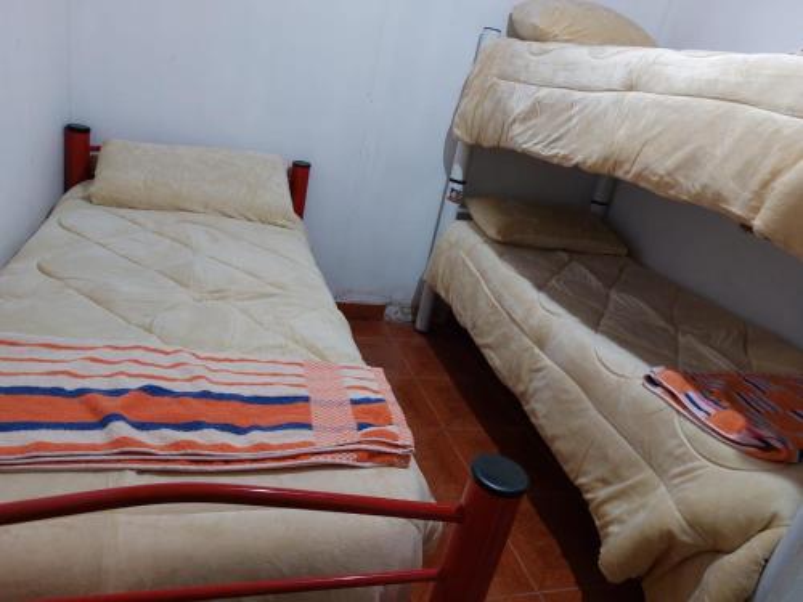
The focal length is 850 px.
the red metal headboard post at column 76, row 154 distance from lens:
2.84 m
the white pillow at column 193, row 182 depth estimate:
2.81 m
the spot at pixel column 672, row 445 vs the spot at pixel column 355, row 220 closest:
The spot at pixel column 672, row 445
